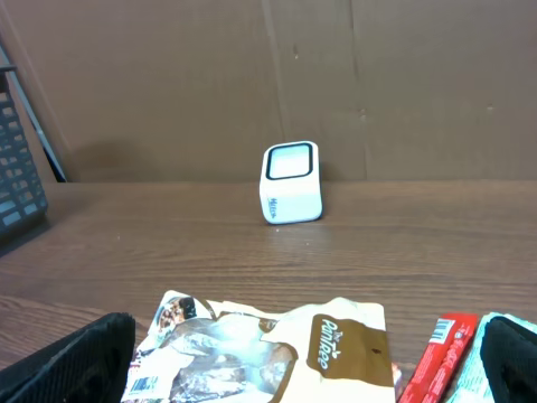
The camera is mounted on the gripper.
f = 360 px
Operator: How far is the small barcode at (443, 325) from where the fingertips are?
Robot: My estimate: 26 cm.
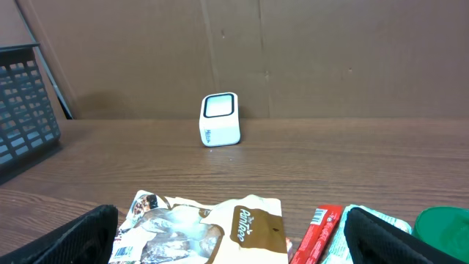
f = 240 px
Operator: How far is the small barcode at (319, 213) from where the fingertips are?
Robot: My estimate: 26 cm.
